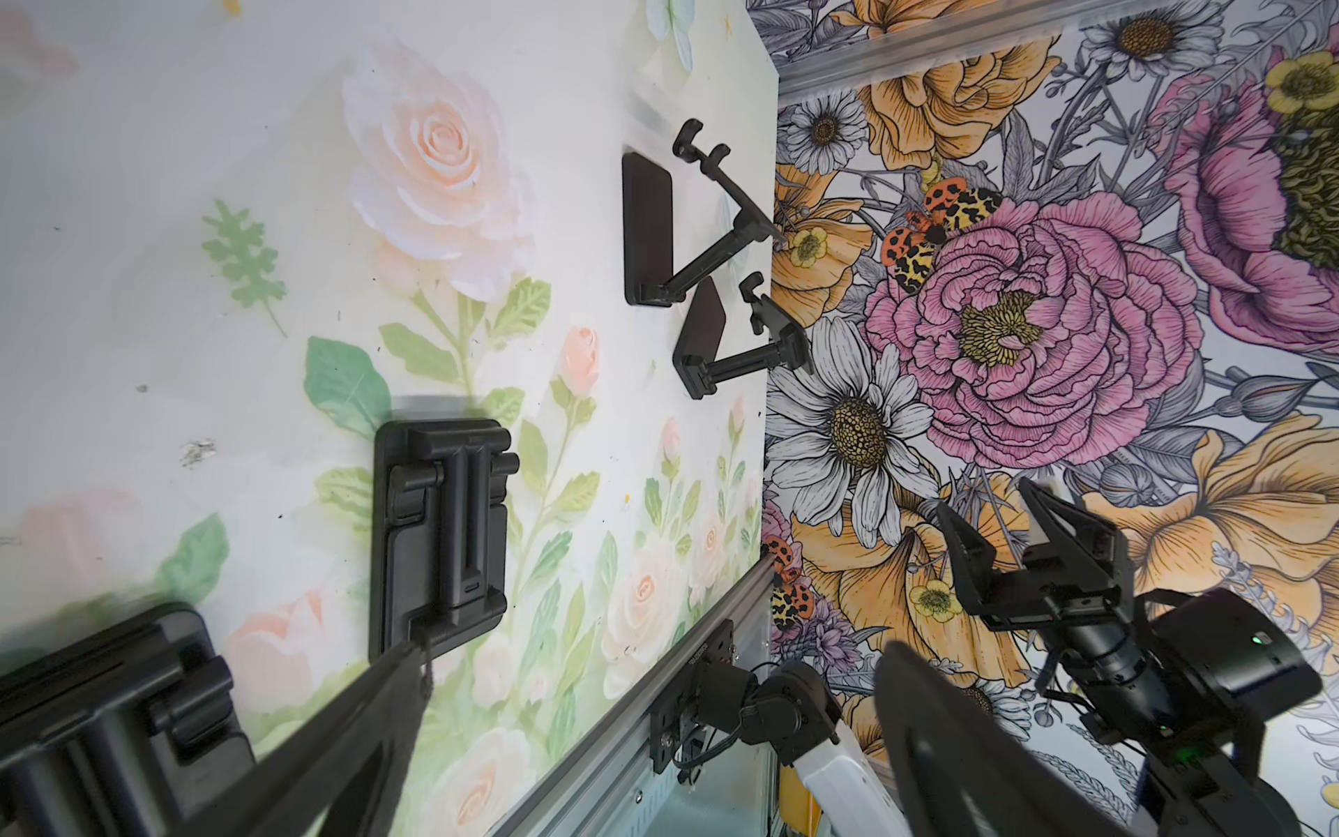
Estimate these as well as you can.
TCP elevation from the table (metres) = 0.178
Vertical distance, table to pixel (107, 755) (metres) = 0.024
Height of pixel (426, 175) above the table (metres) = 0.000
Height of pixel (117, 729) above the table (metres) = 0.024
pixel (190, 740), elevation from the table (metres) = 0.024
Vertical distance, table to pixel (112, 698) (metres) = 0.023
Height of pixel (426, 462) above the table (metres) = 0.018
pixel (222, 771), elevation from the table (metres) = 0.027
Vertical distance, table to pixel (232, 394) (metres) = 0.000
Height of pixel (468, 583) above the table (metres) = 0.026
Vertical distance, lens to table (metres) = 0.223
